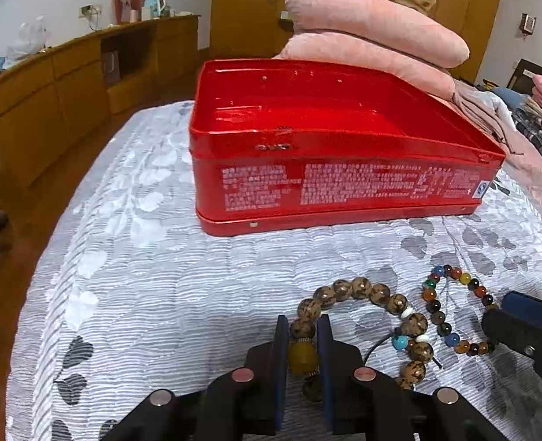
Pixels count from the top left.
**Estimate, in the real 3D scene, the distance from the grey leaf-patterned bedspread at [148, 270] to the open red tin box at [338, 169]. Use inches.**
4.8 in

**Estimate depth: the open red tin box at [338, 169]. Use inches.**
5.7 in

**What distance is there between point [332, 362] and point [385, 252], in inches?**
4.0 in

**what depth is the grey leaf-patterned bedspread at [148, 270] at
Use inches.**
5.6 in

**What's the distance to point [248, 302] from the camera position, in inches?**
5.2 in

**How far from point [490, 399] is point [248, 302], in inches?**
5.8 in

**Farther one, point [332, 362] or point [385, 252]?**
point [385, 252]

